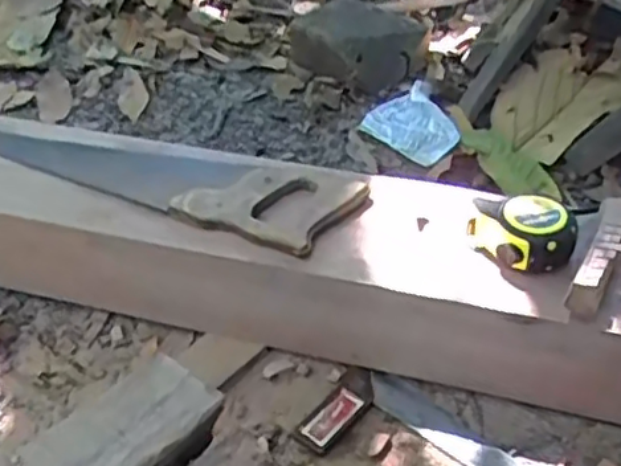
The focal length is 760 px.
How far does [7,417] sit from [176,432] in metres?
0.488

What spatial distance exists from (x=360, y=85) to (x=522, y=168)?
354 mm

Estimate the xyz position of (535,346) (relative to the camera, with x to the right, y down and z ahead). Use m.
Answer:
(0.217, 0.109, 0.727)

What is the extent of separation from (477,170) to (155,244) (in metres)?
0.492

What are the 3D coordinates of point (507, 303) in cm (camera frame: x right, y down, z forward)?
(18.7, 6.7, 71.4)

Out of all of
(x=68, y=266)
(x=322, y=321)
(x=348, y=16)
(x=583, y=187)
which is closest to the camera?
(x=322, y=321)

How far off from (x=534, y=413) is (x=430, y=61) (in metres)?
0.749

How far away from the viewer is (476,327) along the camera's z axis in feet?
2.415

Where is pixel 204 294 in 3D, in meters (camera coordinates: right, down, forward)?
(-0.117, 0.068, 0.847)

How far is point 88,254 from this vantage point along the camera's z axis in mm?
865

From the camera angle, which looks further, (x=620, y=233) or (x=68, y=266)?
(x=68, y=266)

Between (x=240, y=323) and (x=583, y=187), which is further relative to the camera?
(x=583, y=187)

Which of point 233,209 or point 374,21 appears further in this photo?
point 374,21

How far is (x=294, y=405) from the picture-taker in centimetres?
83.7

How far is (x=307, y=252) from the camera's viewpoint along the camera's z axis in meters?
0.769

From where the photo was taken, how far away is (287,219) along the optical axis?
801 millimetres

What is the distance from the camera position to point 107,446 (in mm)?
424

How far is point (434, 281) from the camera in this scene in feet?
2.426

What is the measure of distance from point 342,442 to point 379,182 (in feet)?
0.933

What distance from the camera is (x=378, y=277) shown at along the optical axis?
0.749 meters

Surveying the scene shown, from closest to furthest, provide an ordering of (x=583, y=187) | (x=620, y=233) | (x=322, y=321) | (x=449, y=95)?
(x=620, y=233)
(x=322, y=321)
(x=583, y=187)
(x=449, y=95)

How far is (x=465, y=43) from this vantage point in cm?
134.0

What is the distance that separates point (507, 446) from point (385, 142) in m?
0.541
